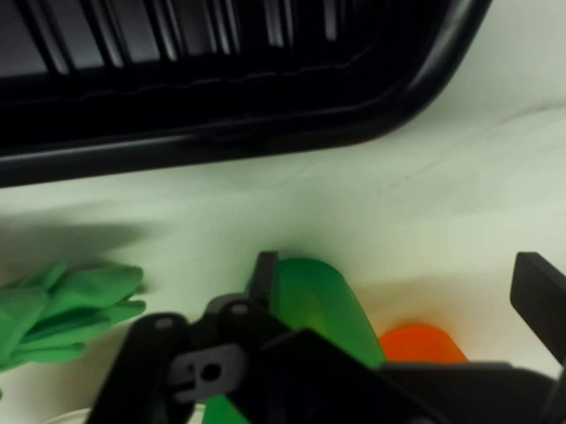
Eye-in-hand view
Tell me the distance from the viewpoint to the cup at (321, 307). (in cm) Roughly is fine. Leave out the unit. 16
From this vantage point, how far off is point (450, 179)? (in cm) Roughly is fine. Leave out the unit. 17
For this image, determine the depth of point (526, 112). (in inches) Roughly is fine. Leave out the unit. 6
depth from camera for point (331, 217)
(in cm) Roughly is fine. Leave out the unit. 18
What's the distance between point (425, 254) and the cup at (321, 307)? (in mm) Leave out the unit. 63
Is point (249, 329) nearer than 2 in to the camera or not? No.
